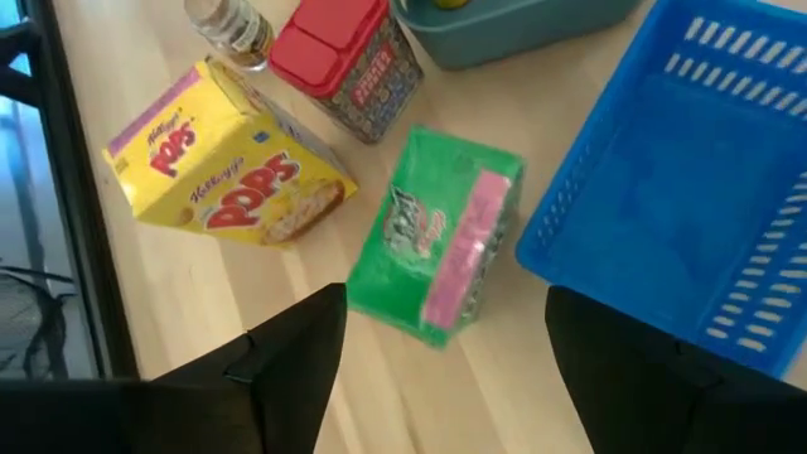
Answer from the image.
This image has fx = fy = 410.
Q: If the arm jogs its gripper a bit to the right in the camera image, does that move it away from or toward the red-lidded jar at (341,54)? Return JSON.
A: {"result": "away from"}
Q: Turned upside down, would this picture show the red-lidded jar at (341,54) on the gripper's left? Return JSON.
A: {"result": "no"}
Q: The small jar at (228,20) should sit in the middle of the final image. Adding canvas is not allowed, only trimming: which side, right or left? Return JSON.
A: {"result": "right"}
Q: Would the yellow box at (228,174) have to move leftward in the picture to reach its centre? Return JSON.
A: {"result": "no"}
